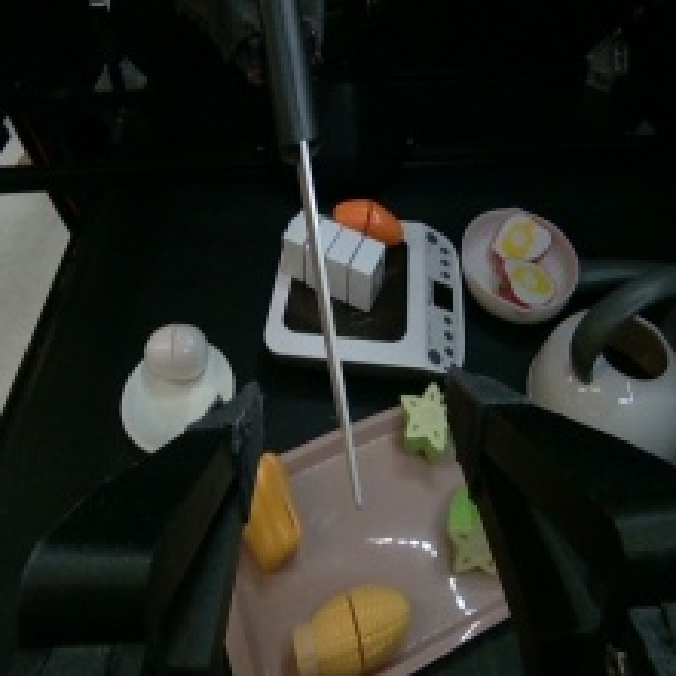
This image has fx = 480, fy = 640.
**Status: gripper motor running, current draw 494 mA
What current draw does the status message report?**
The status message reports a current draw of 494 mA.

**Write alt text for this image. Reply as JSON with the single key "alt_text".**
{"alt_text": "Dark robot gripper above a black table with toy food on a pinkish tray, a white toy appliance, a bowl and a kettle."}

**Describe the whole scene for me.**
Two dark gripper fingers reach over a black table set with toy food and kitchenware, and a thin metal rod with a dark handle hangs down between them. A pinkish tray in front holds yellow and green toy food pieces. Behind it are a white toy appliance with a white sliced block and an orange piece on it, a bowl with two egg-like halves, a small white dish and a pale kettle.

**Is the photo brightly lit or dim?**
The photo is fairly dim, with the top of the frame almost black.

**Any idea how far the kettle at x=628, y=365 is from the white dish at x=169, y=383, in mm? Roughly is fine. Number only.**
424

